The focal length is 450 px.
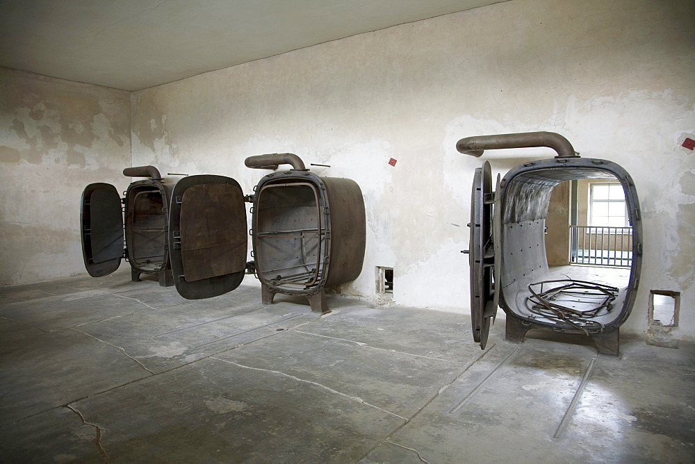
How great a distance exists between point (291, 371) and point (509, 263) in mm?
2057

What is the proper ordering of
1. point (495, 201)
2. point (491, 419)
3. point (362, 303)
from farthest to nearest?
1. point (362, 303)
2. point (495, 201)
3. point (491, 419)

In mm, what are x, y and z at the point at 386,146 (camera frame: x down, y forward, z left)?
(-951, 4945, -435)

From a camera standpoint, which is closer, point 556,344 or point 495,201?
point 495,201

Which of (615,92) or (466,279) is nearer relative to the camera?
(615,92)

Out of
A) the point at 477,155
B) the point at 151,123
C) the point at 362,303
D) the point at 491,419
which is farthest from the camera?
the point at 151,123

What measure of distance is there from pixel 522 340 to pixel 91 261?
5.32m

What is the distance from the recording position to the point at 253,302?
204 inches

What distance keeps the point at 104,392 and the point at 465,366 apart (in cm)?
236

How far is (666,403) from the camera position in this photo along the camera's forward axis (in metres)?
2.51

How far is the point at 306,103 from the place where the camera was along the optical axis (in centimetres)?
556

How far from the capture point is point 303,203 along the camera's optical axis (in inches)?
226

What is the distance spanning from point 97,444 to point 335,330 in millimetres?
2168

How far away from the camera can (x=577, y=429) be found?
2.25 meters

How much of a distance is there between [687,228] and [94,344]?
4865 mm

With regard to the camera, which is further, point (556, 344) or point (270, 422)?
point (556, 344)

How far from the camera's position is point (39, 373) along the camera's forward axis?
3107 mm

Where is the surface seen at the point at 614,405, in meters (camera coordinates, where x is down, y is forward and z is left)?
(0.97, 2.51, -1.50)

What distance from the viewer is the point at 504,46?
13.7ft

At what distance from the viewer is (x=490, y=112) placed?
427 cm

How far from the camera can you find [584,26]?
379cm

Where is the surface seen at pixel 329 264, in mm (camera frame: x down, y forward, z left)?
(338, 4570, 181)

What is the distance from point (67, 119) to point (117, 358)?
5.26 meters
